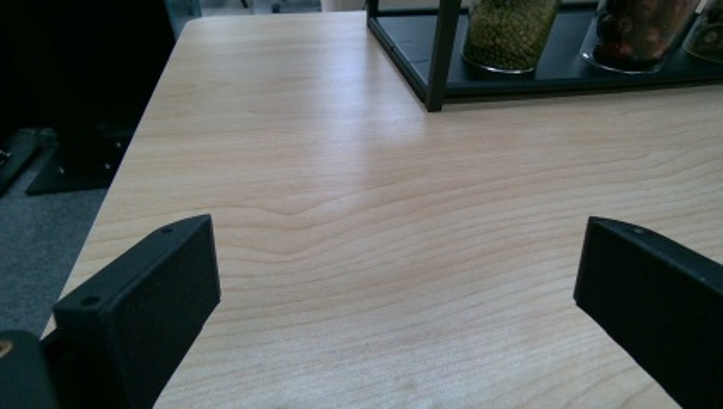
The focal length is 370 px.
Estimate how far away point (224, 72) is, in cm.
30.6
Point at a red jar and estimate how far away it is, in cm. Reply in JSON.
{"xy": [640, 33], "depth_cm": 28.4}
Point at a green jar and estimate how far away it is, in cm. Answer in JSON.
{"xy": [510, 33], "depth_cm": 27.5}
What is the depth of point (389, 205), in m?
0.187
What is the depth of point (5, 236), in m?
1.025
